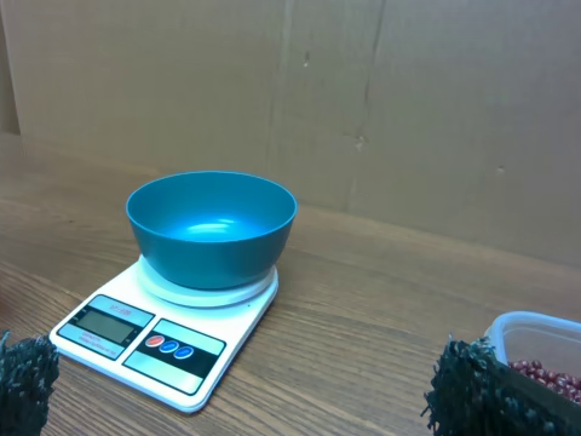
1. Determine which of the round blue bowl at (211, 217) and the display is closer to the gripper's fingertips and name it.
display
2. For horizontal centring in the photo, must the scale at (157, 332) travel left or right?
right
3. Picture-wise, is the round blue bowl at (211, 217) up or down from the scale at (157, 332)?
up
